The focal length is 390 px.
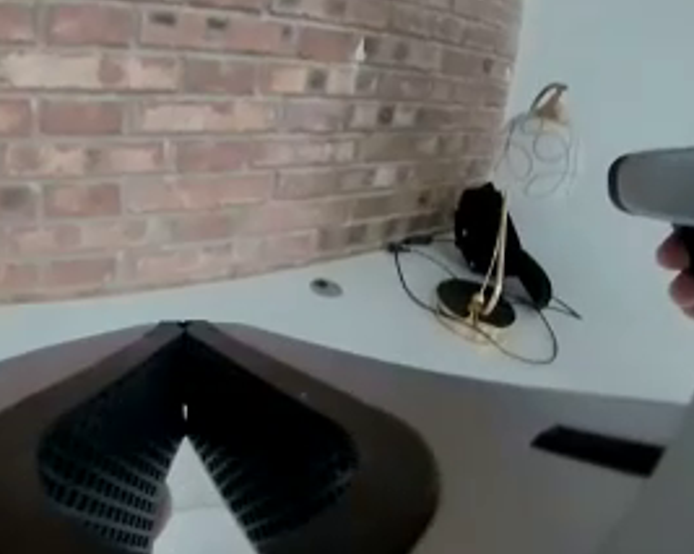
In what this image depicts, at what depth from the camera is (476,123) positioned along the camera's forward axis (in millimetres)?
908

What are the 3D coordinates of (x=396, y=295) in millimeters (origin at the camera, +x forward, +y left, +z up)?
(762, -87, -32)

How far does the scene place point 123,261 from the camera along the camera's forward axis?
1.688 ft

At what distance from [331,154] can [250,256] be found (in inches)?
8.63

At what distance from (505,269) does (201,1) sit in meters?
0.725

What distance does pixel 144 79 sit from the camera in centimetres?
38.6

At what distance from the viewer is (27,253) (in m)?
0.413

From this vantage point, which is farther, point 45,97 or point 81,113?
point 81,113

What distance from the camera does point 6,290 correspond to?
0.422m

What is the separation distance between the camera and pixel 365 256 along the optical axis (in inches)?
33.49

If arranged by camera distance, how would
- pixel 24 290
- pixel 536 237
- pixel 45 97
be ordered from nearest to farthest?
pixel 45 97, pixel 24 290, pixel 536 237

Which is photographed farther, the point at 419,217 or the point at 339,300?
the point at 419,217

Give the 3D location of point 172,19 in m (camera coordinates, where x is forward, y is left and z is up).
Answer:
(0.366, 0.191, 0.303)

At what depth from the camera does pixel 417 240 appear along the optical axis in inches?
37.35

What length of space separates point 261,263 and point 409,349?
273 millimetres

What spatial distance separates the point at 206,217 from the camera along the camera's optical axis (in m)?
0.564

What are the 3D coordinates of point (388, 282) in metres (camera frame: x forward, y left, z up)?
(0.792, -0.077, -0.010)

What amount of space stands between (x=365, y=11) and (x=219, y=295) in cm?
51.3

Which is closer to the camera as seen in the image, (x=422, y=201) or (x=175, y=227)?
(x=175, y=227)

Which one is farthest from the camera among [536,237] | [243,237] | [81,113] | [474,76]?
[536,237]

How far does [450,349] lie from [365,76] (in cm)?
45.1

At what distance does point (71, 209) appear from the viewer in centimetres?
42.0

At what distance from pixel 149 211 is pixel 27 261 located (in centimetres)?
18.8
